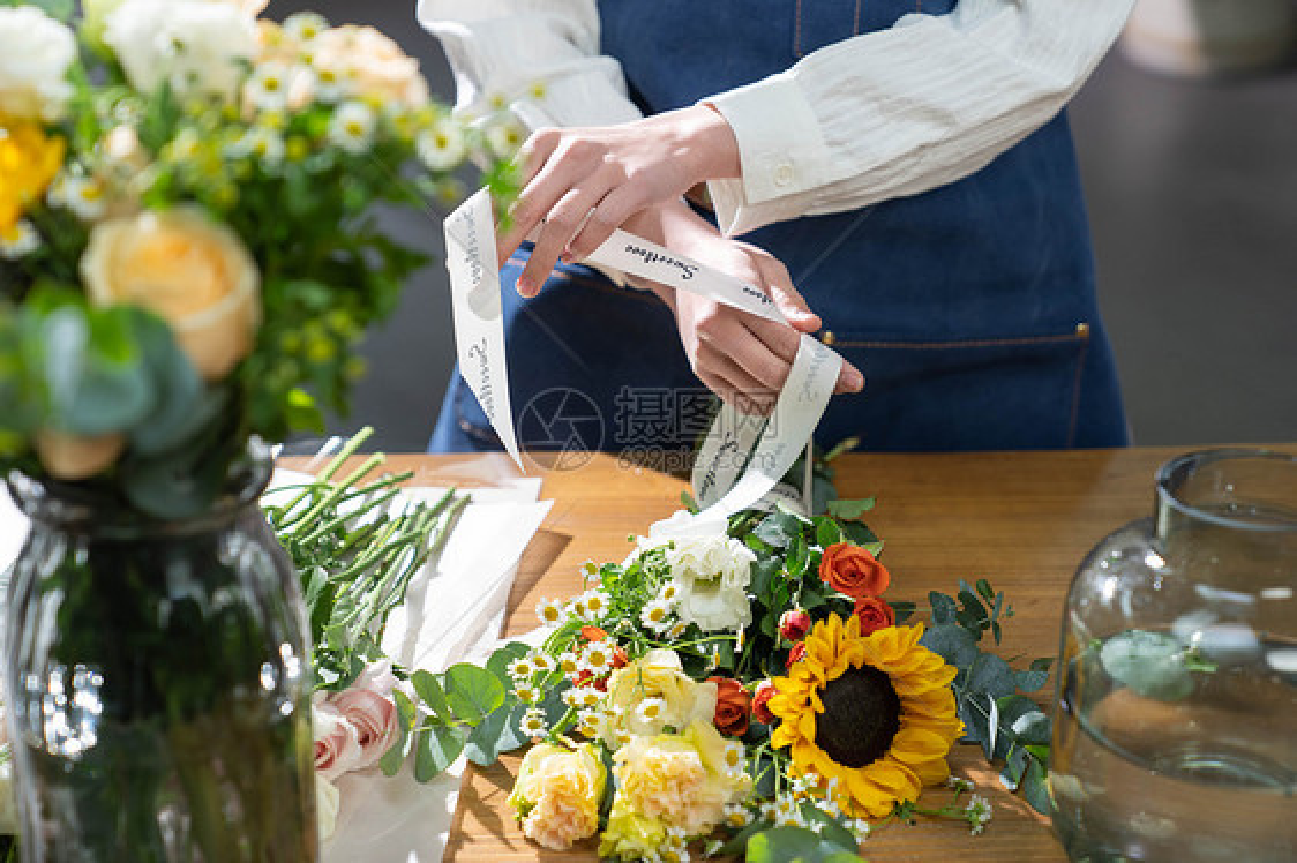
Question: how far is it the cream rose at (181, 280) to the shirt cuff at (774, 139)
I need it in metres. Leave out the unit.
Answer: 0.64

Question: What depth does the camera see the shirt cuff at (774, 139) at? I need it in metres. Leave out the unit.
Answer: 1.42

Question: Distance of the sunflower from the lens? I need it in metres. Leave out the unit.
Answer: 1.11

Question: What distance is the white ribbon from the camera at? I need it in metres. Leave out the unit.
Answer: 1.37

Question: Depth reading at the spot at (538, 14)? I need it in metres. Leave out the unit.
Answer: 1.52

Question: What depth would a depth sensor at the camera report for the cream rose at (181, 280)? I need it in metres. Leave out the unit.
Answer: 0.85

